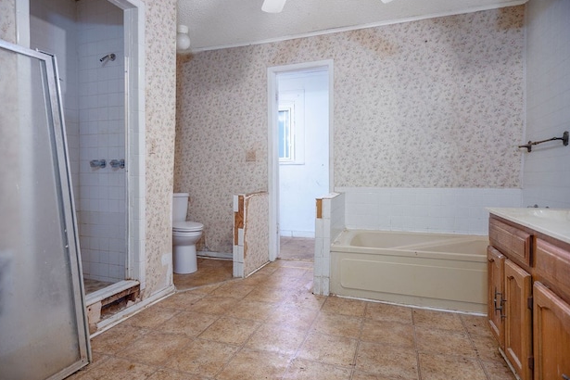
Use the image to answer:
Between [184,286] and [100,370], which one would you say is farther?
[184,286]

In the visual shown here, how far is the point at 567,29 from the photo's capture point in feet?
6.75

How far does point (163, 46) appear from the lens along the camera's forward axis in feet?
8.04

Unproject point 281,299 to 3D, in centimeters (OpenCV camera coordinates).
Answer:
(-3, 84, 249)

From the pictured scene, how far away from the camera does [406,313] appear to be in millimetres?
2266

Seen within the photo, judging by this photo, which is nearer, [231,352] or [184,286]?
[231,352]

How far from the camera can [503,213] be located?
66.1 inches

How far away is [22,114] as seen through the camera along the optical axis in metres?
1.39

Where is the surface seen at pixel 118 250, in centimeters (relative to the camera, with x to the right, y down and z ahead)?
(-138, 50, 269)

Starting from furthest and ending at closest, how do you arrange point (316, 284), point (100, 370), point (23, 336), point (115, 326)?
point (316, 284) > point (115, 326) > point (100, 370) > point (23, 336)

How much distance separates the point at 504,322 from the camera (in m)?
1.58

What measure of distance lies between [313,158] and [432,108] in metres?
2.11

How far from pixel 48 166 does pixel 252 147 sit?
2.23m

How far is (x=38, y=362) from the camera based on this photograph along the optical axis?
139 cm

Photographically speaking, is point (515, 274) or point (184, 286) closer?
point (515, 274)

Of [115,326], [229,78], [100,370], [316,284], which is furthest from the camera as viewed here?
[229,78]

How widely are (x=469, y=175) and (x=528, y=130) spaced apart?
1.84ft

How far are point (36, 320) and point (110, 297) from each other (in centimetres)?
66

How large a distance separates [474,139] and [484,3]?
114cm

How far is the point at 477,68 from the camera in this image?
288 centimetres

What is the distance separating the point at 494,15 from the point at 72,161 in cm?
383

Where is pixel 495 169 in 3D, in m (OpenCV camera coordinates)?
(1.84, -0.18, 2.88)

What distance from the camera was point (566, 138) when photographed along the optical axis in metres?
2.03
